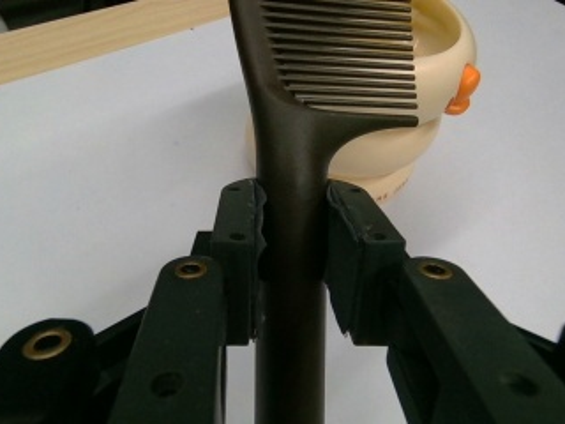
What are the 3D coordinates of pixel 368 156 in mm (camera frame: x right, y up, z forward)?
(39, 25, 177)

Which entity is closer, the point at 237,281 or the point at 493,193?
the point at 237,281

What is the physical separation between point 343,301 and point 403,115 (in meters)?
0.05

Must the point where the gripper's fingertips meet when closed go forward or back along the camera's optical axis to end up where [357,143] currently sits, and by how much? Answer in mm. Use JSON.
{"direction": "forward", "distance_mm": 61}

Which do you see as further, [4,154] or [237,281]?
[4,154]

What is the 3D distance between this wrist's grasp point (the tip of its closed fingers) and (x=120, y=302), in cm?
10.8

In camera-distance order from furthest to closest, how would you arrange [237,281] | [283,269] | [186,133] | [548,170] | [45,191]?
[548,170], [186,133], [45,191], [283,269], [237,281]

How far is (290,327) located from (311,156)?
43 millimetres

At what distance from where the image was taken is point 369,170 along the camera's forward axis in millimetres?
185

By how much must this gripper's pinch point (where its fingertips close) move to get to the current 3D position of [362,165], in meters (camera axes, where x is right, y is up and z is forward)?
(0.033, 0.024, 0.069)

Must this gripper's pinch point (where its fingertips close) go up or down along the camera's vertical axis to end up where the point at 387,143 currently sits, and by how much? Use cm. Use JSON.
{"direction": "up", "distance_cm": 3.3}

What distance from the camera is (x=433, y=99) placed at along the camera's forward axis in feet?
0.52

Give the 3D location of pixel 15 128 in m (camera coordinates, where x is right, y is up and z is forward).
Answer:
(-0.165, 0.052, 0.227)

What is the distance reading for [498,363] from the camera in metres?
0.05

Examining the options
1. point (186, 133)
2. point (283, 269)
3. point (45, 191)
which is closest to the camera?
point (283, 269)

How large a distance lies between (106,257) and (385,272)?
0.500 ft

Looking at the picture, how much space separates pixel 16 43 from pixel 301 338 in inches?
13.79

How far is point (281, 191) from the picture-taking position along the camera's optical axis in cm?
9.8

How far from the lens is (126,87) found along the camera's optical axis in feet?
0.86

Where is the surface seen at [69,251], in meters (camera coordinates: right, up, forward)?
(-0.105, -0.020, 0.184)

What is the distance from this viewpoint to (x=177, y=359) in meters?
0.05

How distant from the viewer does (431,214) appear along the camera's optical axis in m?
0.23

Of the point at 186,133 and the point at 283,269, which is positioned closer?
the point at 283,269

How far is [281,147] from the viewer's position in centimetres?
9.7

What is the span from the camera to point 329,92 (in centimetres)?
10.3

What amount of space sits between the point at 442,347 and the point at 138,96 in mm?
257

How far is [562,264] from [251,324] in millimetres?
224
